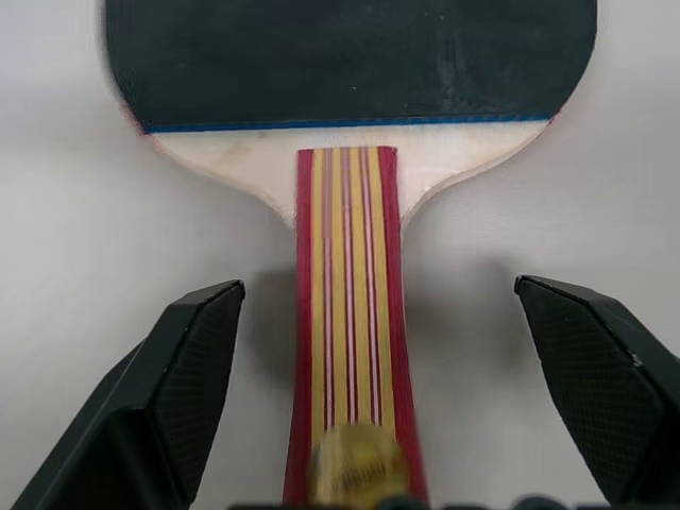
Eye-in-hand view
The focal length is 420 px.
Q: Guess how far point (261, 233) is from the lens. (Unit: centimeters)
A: Relative to the camera, point (261, 233) sits at a depth of 12.6 cm.
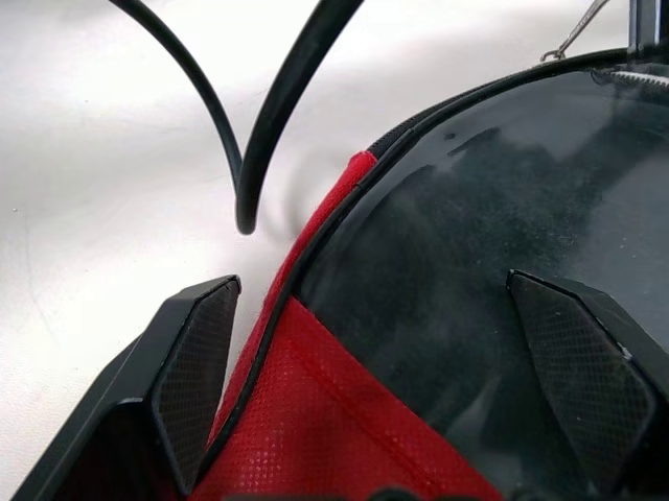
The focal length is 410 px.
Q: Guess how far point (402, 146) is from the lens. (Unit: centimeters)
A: Relative to the camera, point (402, 146) sits at a depth of 11.9 cm.
